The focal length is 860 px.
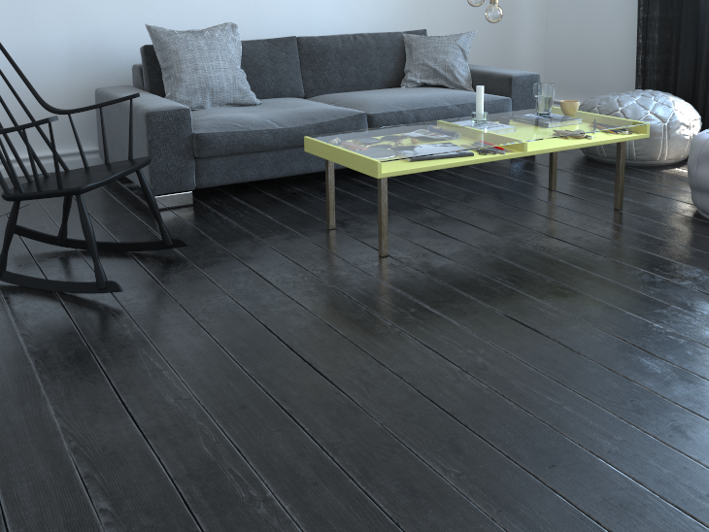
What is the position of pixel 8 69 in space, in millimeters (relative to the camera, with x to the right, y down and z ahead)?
(-1910, -1072, 4534)

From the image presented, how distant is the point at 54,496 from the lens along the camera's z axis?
189 cm

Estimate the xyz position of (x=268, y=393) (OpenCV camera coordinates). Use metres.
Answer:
(-0.23, 0.33, 2.32)

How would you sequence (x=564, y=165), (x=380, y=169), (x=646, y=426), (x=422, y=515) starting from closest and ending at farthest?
(x=422, y=515) < (x=646, y=426) < (x=380, y=169) < (x=564, y=165)

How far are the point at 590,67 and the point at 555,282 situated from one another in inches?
135

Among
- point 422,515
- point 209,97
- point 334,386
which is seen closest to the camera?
point 422,515

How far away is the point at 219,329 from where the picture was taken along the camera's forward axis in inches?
107

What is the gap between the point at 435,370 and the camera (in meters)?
2.44

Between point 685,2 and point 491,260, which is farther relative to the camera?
point 685,2

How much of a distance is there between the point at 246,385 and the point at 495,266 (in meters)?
1.24

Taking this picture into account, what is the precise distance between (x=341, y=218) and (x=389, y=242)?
1.31 feet

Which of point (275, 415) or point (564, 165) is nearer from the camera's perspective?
point (275, 415)

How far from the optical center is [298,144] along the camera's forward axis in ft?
14.0

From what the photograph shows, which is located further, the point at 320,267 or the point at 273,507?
the point at 320,267

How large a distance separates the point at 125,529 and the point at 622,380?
1332 mm

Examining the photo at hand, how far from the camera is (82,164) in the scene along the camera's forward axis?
192 inches

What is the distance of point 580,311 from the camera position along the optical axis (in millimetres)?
2824

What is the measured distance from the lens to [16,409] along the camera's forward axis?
224cm

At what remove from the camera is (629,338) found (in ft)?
8.62

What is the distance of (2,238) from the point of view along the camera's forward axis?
3.64m

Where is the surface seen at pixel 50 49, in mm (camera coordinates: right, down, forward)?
(-1709, -1206, 4610)

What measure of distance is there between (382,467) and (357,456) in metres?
0.07

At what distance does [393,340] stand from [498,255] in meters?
0.89
